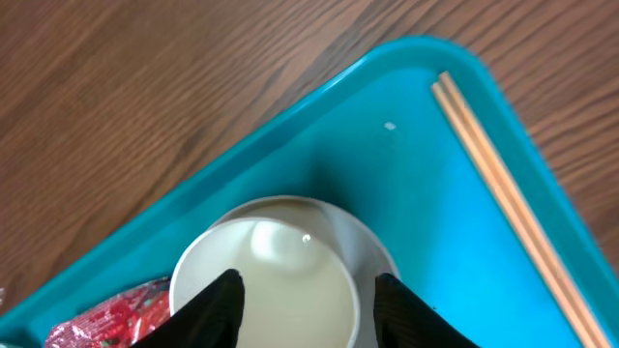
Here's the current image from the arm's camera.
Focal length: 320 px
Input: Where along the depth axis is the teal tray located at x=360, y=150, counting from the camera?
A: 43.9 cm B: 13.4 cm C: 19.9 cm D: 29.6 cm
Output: C
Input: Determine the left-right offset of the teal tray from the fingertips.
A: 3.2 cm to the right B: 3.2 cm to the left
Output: A
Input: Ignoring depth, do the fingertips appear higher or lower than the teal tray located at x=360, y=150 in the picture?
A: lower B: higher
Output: A
